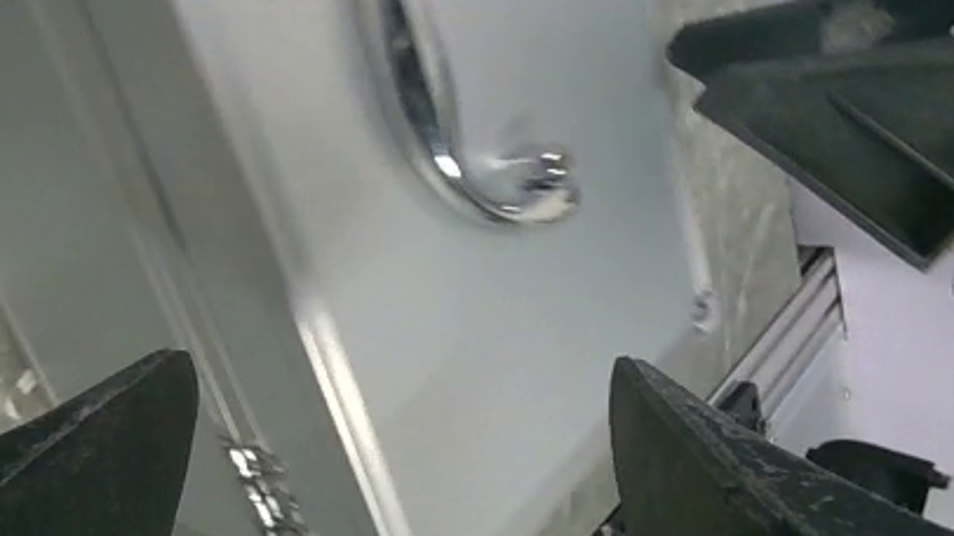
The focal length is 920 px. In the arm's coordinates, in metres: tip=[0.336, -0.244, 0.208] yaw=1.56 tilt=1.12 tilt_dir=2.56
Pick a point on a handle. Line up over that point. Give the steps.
Handle: at (525, 186)
Going straight down, the gripper lands at: (256, 354)
Error right in the image ≈ 0.072 m
Error up in the image ≈ 0.037 m
Image right, in the arm's axes = (cos(yaw), sin(yaw)) = (cos(1.56), sin(1.56)) = (0.011, 1.000)
Image up, in the arm's axes = (-sin(yaw), cos(yaw)) = (-1.000, 0.011)
Move = error right * image right + error up * image up = 0.072 * (0.011, 1.000) + 0.037 * (-1.000, 0.011) = (-0.036, 0.072) m
Target = tip + move = (0.336, -0.244) + (-0.036, 0.072) = (0.300, -0.172) m
Length of the move = sqrt((-0.036)^2 + 0.072^2) = 0.080 m
Lined up to begin with (within 0.02 m)? 0.080 >= 0.02, so no
